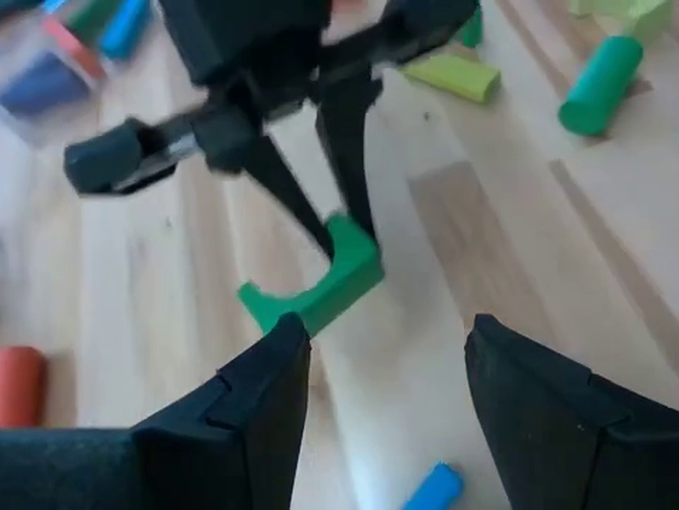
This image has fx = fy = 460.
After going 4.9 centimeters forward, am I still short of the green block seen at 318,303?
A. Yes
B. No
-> A
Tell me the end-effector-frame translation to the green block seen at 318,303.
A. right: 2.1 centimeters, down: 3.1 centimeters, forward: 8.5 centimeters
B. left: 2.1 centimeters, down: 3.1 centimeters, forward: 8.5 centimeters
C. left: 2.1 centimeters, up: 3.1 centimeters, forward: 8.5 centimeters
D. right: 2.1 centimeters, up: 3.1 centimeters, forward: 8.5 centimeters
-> B
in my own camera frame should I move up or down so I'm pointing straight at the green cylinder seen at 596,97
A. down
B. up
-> B
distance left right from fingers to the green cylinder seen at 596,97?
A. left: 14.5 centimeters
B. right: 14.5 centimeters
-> B
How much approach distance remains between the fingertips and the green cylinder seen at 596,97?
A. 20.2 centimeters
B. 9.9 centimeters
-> A
